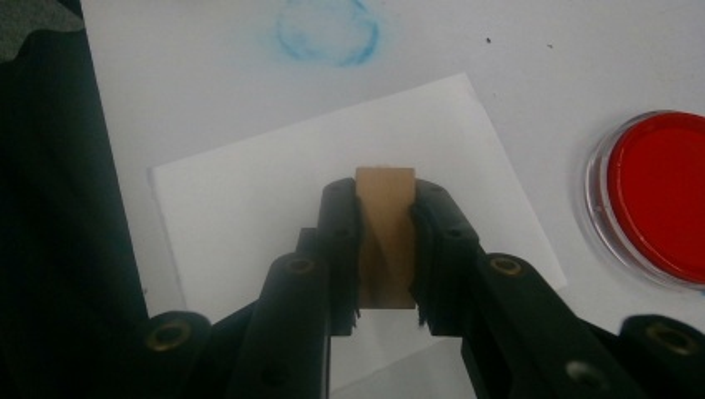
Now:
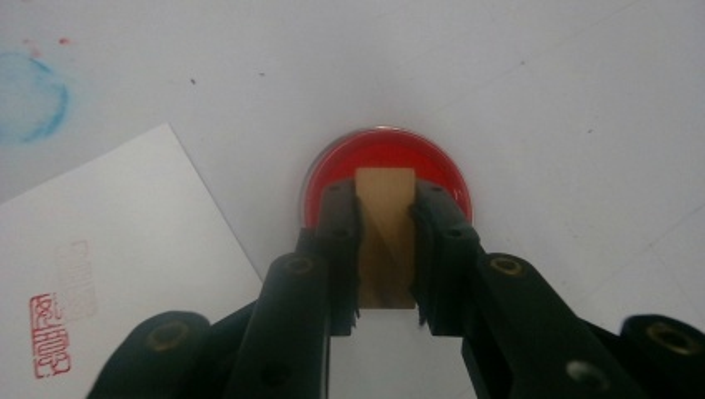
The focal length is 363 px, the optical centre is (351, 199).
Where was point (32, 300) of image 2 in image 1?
hidden
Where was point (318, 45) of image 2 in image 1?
[603, 29]
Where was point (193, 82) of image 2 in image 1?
[489, 41]
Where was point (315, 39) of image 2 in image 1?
[600, 22]
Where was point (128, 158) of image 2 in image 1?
[428, 99]
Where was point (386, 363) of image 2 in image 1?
hidden
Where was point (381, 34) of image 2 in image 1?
[665, 27]
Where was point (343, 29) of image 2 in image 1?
[628, 17]
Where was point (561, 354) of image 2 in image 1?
on the gripper
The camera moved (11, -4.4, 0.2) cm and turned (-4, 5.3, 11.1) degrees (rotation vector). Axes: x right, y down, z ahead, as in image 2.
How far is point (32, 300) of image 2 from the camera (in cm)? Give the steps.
In image 1: hidden, so can't triangulate
Depth: about 14.6 cm
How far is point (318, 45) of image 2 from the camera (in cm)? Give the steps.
In image 1: (603, 29)
Lens distortion: small
Corrected for the turn = (603, 29) rotated by (4, -5.3, -11.1) degrees = (527, -35)
Parallax in x = 527 - 318 = 209 px
Pixels from centre = 527 - 351 = 176 px
Depth = (focal length * move right - pixels from centre * move ahead) / parallax = (363 * 11 - 176 * 0.2) / 209 = (3993 - 35.2) / 209 = 3957.8 / 209 = 18.9 cm
